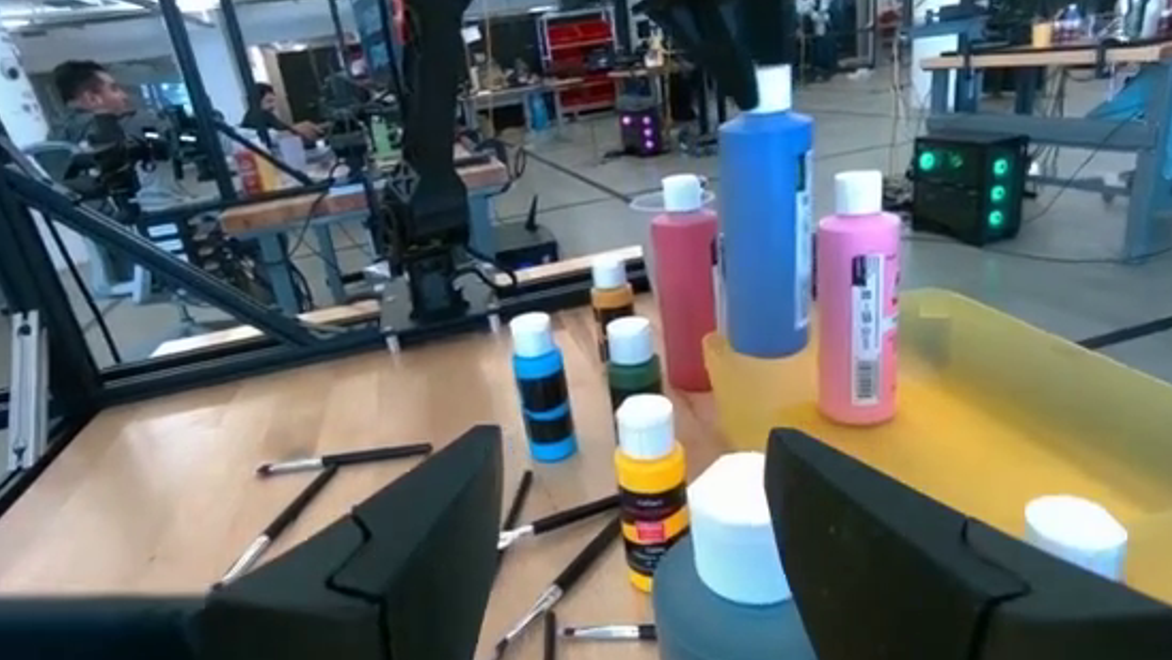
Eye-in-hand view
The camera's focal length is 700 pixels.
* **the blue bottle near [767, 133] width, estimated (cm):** 5.0
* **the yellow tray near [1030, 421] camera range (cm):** 42.7
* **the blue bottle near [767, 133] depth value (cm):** 36.1
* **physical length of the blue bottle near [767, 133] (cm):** 16.8
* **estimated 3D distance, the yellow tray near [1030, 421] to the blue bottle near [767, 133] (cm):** 25.0
